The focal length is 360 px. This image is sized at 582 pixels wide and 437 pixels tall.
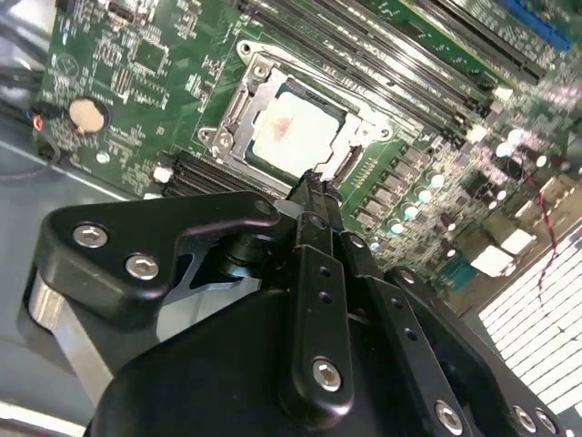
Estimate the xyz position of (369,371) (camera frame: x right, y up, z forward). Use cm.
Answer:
(1.7, -3.3, 7.6)

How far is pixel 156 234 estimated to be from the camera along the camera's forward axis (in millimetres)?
79

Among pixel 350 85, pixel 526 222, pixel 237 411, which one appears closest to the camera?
pixel 237 411

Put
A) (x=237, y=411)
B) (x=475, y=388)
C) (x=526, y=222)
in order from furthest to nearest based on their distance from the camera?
(x=526, y=222) → (x=475, y=388) → (x=237, y=411)

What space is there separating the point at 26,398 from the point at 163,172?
130 mm

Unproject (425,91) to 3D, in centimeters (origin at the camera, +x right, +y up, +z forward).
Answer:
(7.7, 7.1, 20.3)

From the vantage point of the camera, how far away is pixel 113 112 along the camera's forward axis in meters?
0.216

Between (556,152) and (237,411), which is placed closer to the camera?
(237,411)

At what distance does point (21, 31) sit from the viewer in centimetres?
20.8

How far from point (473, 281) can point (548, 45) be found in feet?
0.499

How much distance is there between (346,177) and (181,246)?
156mm

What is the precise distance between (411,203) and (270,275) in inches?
6.24

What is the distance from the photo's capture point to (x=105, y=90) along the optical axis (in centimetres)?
20.9

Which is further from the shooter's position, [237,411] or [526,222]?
[526,222]

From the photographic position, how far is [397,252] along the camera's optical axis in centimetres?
26.2

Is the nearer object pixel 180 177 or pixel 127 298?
pixel 127 298

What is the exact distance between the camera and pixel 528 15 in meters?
0.179

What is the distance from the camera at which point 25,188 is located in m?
0.202

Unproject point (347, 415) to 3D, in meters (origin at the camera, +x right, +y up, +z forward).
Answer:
(0.010, -0.036, 0.064)

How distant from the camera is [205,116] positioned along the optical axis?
216 millimetres

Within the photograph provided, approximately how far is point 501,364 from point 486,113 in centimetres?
14.9

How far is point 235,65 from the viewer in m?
0.200

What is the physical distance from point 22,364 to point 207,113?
0.151m
